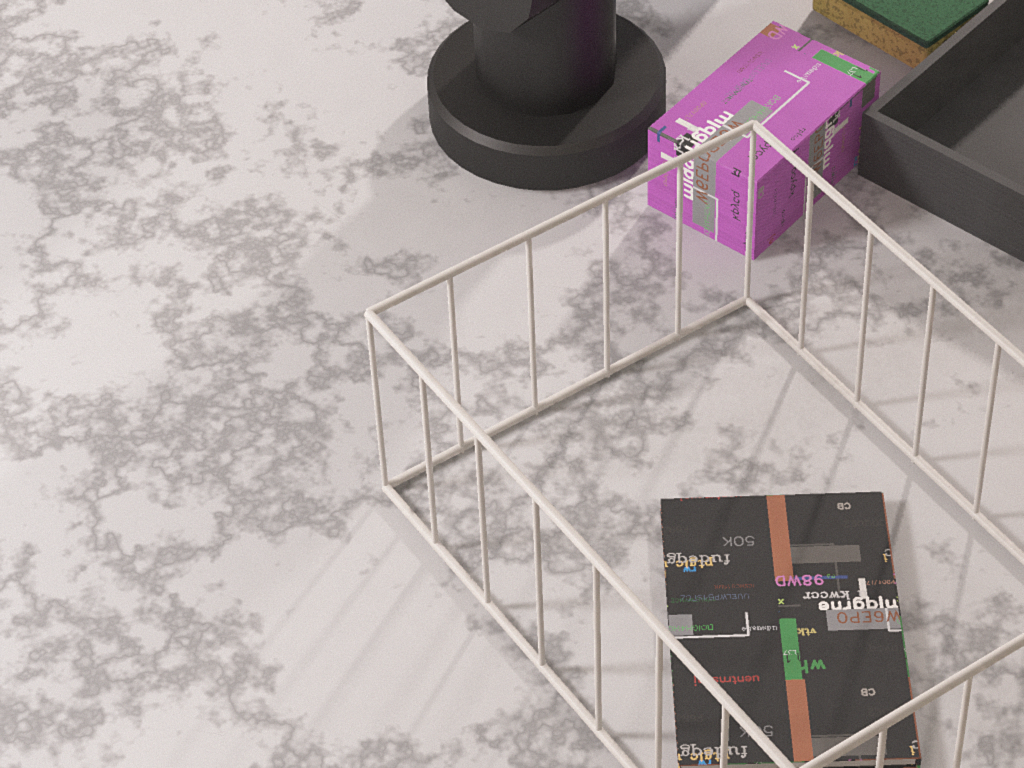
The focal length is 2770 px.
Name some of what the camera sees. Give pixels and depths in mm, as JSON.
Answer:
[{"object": "book", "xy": [786, 627], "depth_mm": 1393}]

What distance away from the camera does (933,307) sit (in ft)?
4.57

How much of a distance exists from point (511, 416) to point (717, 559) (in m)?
0.15

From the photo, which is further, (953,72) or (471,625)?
(953,72)

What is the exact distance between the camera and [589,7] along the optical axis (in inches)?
62.22

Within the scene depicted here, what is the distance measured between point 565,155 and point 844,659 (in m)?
0.38

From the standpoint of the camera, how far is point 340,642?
1407mm

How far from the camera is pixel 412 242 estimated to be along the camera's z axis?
5.277 feet

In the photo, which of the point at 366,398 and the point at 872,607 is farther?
the point at 366,398

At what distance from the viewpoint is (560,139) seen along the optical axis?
1.61 metres

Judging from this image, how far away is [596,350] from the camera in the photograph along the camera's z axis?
1.54 meters

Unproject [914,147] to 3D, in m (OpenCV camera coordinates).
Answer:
(0.230, -0.135, 1.588)

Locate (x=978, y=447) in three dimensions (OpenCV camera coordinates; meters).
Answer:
(0.250, 0.034, 1.485)

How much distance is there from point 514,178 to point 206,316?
20.0 cm

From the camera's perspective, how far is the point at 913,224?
5.266ft

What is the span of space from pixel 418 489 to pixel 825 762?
362 mm

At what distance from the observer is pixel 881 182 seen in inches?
63.99
